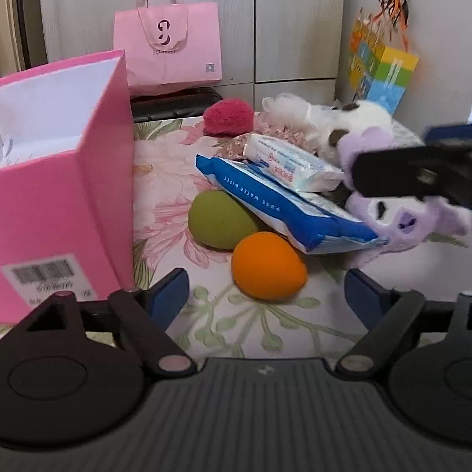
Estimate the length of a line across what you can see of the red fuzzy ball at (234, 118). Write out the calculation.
Actual size ~ 6.0 cm
Edge pixels: (203, 118), (254, 118)
Apparent size = 254 - 203 = 51 px
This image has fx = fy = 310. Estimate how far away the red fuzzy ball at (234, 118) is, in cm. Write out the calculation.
Depth = focal length * actual size / apparent size = 310 * 6.0 / 51 = 36.5 cm
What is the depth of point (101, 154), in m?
0.155
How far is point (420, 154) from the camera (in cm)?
9.8
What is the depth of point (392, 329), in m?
0.074
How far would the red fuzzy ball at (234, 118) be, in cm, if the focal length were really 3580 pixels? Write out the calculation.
Depth = focal length * actual size / apparent size = 3580 * 6.0 / 51 = 421.2 cm
